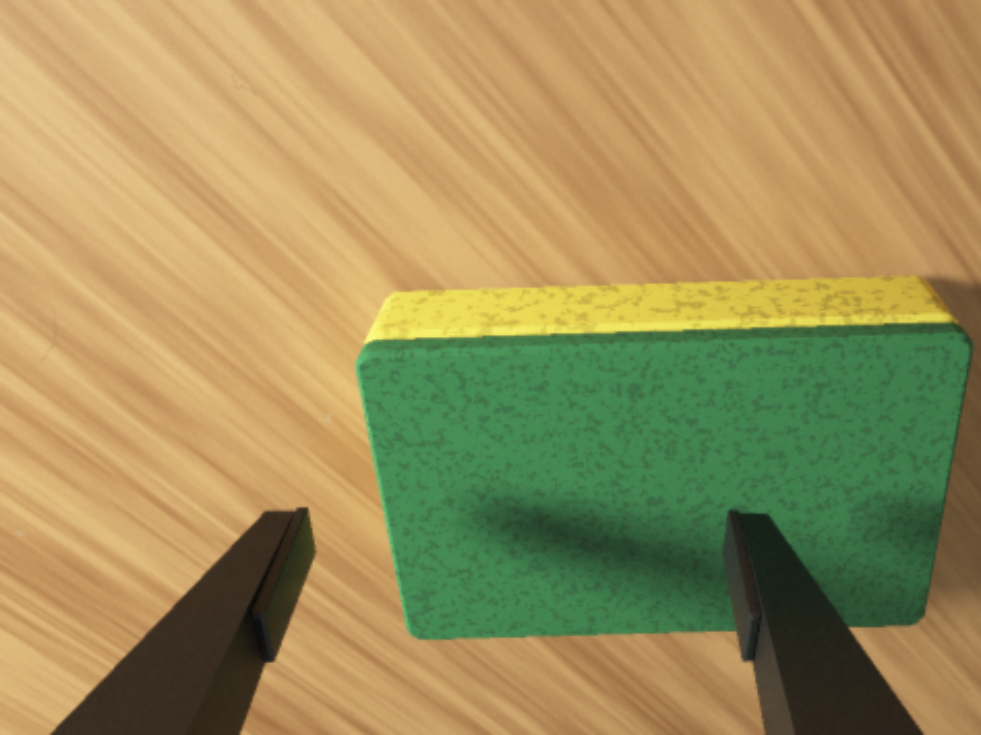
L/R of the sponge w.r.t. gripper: Right.
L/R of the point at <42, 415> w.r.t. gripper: Left.
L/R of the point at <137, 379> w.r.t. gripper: Left.
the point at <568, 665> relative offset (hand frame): Right 0.2 in, then down 3.2 in, then forward 1.5 in.
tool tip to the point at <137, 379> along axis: 1.6 in.
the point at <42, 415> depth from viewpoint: 7.2 in.
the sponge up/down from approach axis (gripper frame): Up 0.3 in.
